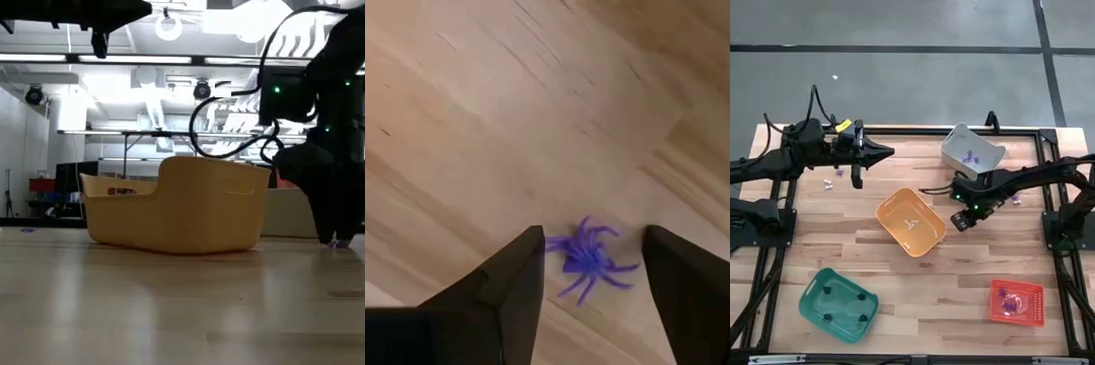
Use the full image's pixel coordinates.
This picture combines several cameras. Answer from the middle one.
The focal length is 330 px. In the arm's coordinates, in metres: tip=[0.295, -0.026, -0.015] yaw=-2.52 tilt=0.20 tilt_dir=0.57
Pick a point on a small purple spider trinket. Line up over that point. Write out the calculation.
Small purple spider trinket: at (589, 258)
Where the gripper would land: (600, 237)
Error right in the picture ≈ -0.003 m
Error up in the picture ≈ -0.004 m
Picture right, in the arm's axes = (cos(yaw), sin(yaw)) = (cos(-2.52), sin(-2.52)) = (-0.813, -0.582)
Picture up, in the arm's axes = (-sin(yaw), cos(yaw)) = (0.582, -0.813)
Move = error right × picture right + error up × picture up = -0.003 × (-0.813, -0.582) + (-0.004) × (0.582, -0.813) = (0.000, 0.005) m
New position = tip + move = (0.295, -0.026) + (0.000, 0.005) = (0.295, -0.021) m
Length of the move = √(0.000² + 0.005²) = 0.005 m
Lined up before moving (within 0.02 m)? 0.005 < 0.02, so yes
